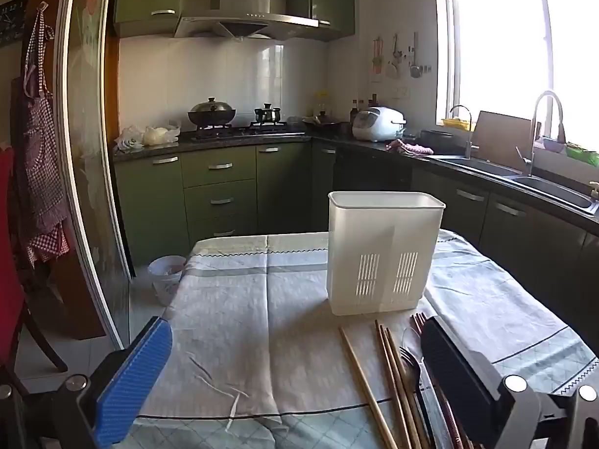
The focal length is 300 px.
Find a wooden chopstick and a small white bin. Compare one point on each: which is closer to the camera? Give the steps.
Wooden chopstick: at (386, 434), depth ~ 22.5 cm
Small white bin: at (380, 235), depth ~ 34.5 cm
Compare the depths: 22.5 < 34.5
Closer to the camera: wooden chopstick
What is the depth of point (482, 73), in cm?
134.0
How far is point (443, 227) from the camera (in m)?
1.139
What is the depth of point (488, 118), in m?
1.299
